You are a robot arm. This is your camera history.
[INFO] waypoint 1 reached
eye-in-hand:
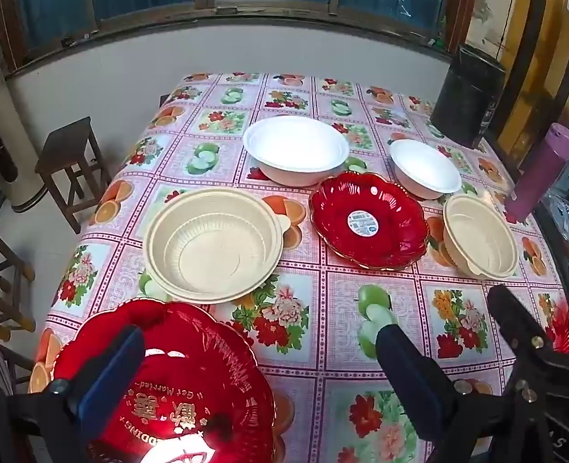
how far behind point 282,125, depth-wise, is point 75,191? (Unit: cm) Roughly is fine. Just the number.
80
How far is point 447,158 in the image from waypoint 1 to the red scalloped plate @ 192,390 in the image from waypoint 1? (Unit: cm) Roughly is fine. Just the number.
49
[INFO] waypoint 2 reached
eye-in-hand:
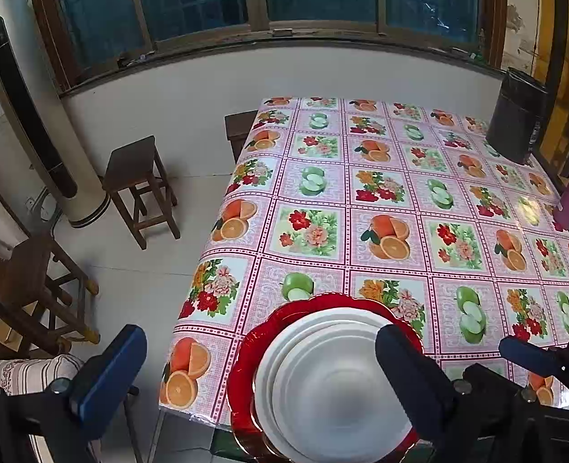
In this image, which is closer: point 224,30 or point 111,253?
point 224,30
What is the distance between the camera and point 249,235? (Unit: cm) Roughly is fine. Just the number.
40
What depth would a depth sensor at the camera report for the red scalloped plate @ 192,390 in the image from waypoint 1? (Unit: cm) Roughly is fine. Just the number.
21
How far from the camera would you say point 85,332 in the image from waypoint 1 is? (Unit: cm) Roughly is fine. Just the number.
19
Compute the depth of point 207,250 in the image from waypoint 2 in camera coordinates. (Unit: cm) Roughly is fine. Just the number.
40
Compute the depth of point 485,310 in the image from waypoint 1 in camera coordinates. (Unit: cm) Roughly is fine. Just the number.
29
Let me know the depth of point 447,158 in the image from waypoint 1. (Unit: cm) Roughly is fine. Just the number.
41
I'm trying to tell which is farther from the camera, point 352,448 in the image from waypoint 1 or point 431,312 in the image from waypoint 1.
point 431,312 in the image from waypoint 1
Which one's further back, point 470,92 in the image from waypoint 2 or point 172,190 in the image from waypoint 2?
point 172,190 in the image from waypoint 2
